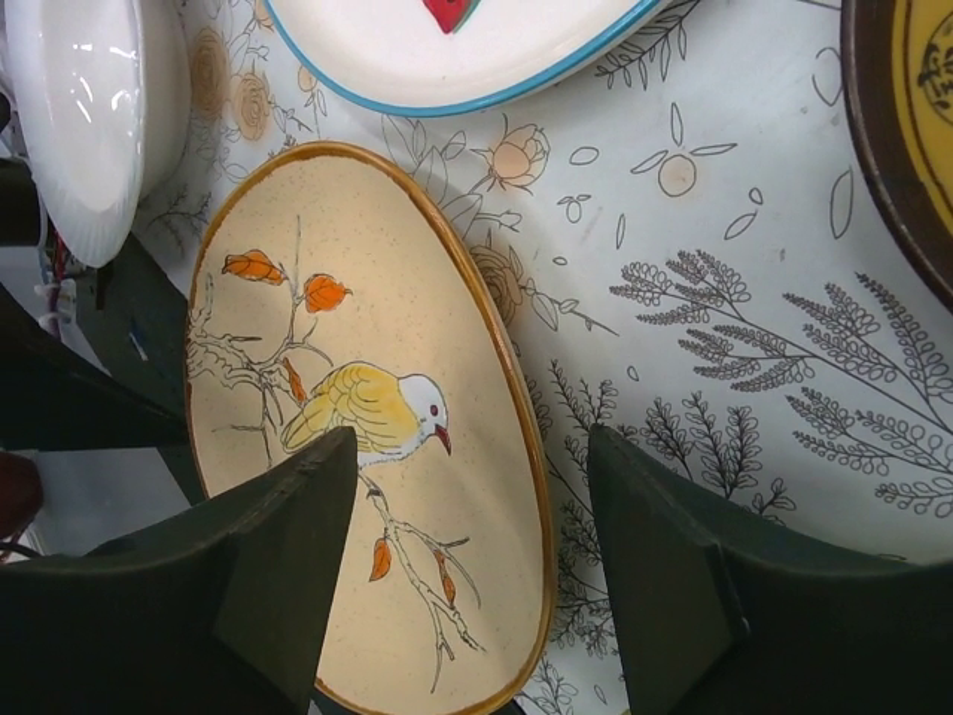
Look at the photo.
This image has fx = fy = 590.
<question>Determine the axial distance between the fingertips and the plain white plate at (381, 52).</question>
<answer>approximately 102 mm</answer>
<question>Determine the axial distance between the fingertips and the tan bird plate at (343, 312).</question>
<answer>approximately 66 mm</answer>
<question>Can you see if the tan bird plate at (343, 312) is left of the fingertips?</question>
<answer>yes</answer>
<question>To center the gripper on the plain white plate at (381, 52), go left or right?</question>
<answer>left</answer>
